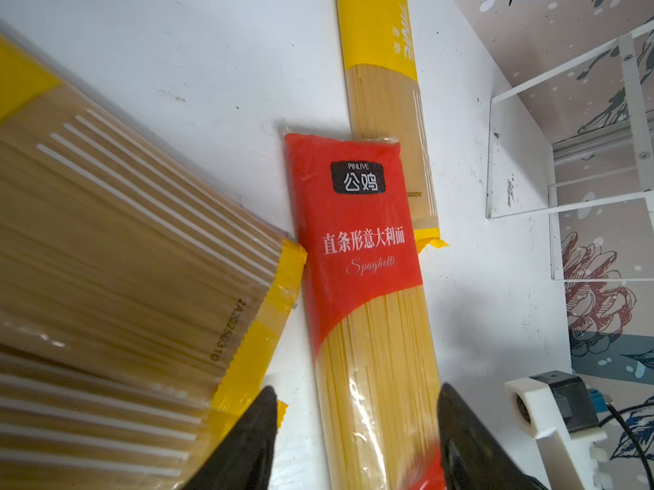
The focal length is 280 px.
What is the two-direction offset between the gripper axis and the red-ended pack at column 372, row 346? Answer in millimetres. 13 millimetres to the right, 50 millimetres down
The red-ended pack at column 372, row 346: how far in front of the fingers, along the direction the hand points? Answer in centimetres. 6.9 centimetres
